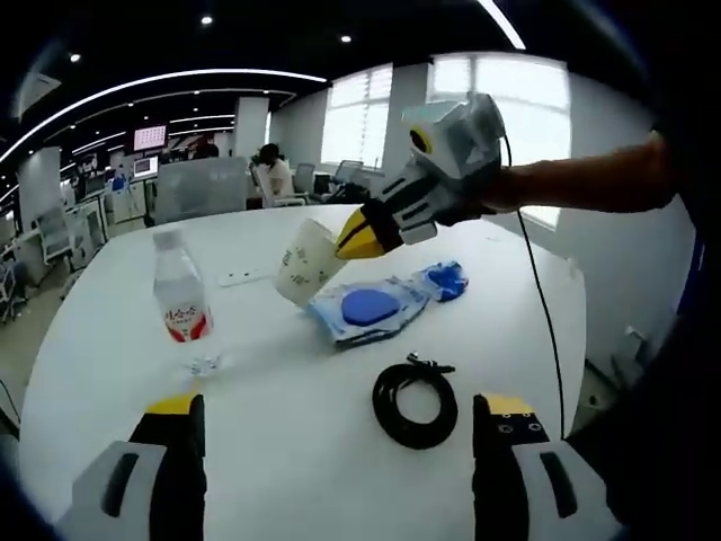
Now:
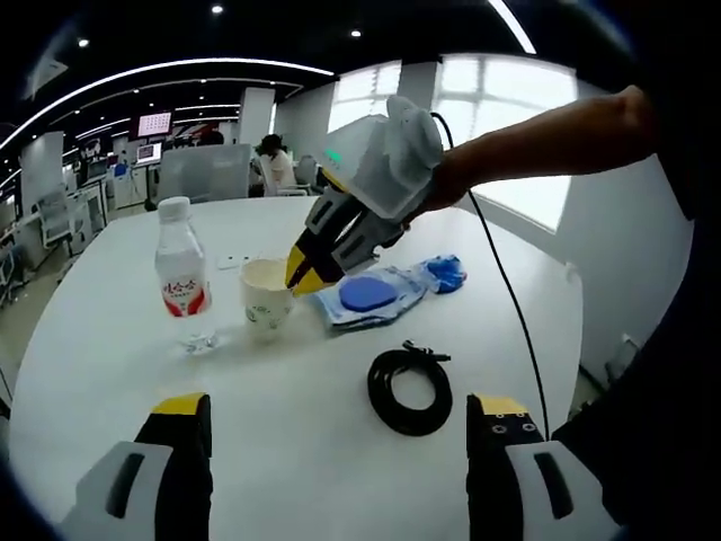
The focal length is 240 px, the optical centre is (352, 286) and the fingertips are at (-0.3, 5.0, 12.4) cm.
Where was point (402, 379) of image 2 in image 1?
[407, 392]
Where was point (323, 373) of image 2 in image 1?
[328, 390]
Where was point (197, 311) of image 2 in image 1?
[200, 336]
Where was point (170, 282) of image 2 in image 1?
[171, 309]
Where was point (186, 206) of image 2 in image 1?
[180, 233]
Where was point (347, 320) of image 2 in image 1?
[351, 336]
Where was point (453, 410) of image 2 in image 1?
[458, 423]
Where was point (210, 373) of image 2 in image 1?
[214, 392]
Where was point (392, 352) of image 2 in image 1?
[396, 366]
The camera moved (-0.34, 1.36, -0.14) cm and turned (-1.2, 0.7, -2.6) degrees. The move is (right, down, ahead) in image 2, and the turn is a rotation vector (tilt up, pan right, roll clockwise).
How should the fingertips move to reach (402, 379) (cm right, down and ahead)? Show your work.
In image 1: (407, 392)
Lens distortion: small
With the camera's turn undone = (407, 392) rotated by (1.2, -0.7, 2.6) degrees = (399, 388)
Parallax in y = 388 − 379 = 9 px, too small to triangulate
Depth by eye ≈ 26.6 cm
Right of the camera ≈ 5.9 cm
Down from the camera ≈ 11.0 cm
Offset = (right, down, depth) − fingertips = (5.9, 11.0, 26.6) − (-0.3, 5.0, 12.4) = (6.2, 6.0, 14.2) cm
Between the fingers? no
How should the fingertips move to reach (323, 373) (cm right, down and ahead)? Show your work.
In image 1: (328, 390)
Lens distortion: too large to triangulate
Depth by eye ≈ 26.1 cm
Right of the camera ≈ -3.3 cm
Down from the camera ≈ 10.0 cm
Offset = (right, down, depth) − fingertips = (-3.3, 10.0, 26.1) − (-0.3, 5.0, 12.4) = (-3.0, 5.0, 13.7) cm
Between the fingers? no
